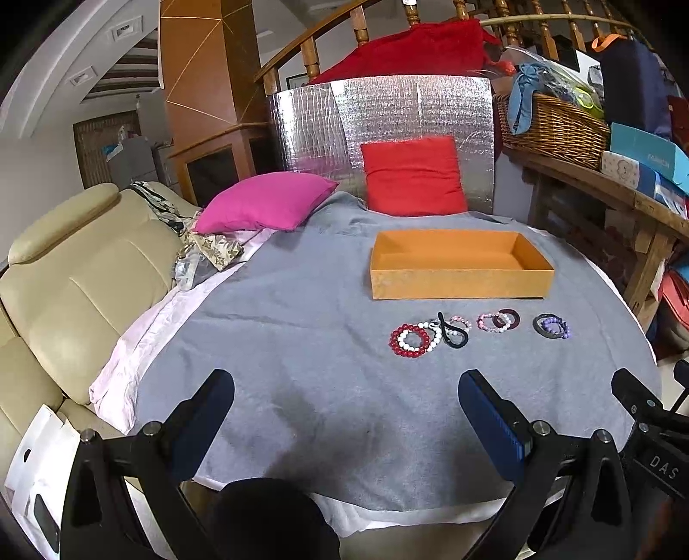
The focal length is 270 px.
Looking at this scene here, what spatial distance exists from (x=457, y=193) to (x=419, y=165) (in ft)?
0.632

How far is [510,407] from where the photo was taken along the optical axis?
0.073m

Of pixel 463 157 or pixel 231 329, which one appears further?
pixel 463 157

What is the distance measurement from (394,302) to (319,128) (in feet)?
3.147

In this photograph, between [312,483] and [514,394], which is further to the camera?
[514,394]

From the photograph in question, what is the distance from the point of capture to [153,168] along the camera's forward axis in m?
3.112

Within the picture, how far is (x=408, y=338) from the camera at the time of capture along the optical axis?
404 millimetres

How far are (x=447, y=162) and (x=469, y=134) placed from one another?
7.87 inches

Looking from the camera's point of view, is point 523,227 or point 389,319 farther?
point 523,227

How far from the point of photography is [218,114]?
2.733ft

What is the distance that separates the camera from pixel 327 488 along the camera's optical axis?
9.44 inches

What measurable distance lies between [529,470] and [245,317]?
1.723 feet

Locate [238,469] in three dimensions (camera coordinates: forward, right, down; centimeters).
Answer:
(25.6, -13.1, 21.6)

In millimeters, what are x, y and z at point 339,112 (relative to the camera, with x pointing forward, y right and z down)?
(964, -19, -806)

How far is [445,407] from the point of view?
295 millimetres

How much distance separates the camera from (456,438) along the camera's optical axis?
26.1 centimetres

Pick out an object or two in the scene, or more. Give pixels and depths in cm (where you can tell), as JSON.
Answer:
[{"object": "beige sofa", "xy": [73, 284]}, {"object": "empty orange box", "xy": [460, 284], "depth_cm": 44.1}, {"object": "dark red band", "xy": [498, 322]}, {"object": "red cushion", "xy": [413, 177], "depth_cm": 95.9}, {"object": "pink cushion", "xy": [267, 200], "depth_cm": 68.5}]

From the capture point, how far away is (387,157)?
0.997 meters
